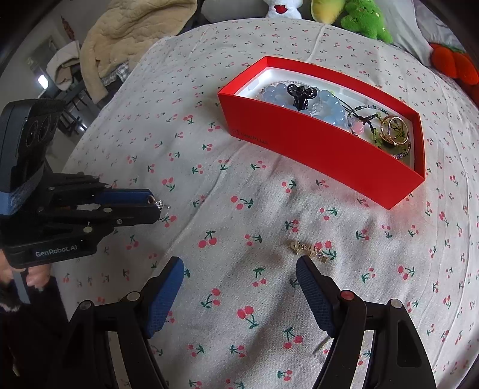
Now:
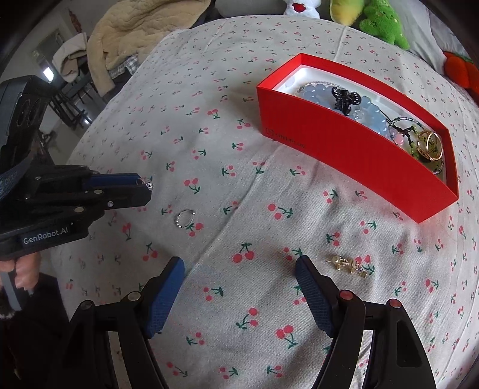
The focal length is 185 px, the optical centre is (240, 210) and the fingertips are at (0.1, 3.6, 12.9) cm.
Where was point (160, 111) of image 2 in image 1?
[145, 119]
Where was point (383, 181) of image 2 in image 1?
[342, 169]
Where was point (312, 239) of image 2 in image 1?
[272, 226]
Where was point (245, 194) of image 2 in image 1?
[211, 189]
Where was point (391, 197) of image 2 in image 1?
[354, 184]
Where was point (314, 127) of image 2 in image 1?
[270, 124]
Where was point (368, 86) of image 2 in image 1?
[331, 81]
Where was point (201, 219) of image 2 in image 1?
[175, 212]
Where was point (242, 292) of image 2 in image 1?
[205, 273]
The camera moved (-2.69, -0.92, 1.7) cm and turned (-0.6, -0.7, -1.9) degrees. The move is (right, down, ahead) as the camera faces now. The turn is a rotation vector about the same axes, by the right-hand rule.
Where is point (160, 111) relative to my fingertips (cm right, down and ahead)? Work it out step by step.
In image 1: (145, 119)
Lens distortion: too large to triangulate
Depth by eye ~ 21.1 cm
Right of the camera ~ -11.0 cm
Down from the camera ~ -13.7 cm
Offset = (right, down, depth) - fingertips = (-11.0, -13.7, 21.1) - (0.1, 3.6, 12.9) = (-11.1, -17.3, 8.2) cm
Would closing now pinch that exact spot? no
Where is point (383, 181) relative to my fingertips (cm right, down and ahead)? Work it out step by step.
In image 1: (342, 169)
Lens distortion: too large to triangulate
Depth by eye ~ 11.0 cm
Right of the camera ~ 11.1 cm
Down from the camera ~ -2.2 cm
Offset = (right, down, depth) - fingertips = (11.1, -2.2, 11.0) - (0.1, 3.6, 12.9) = (11.0, -5.8, -1.9) cm
Would closing now pinch that exact spot? no
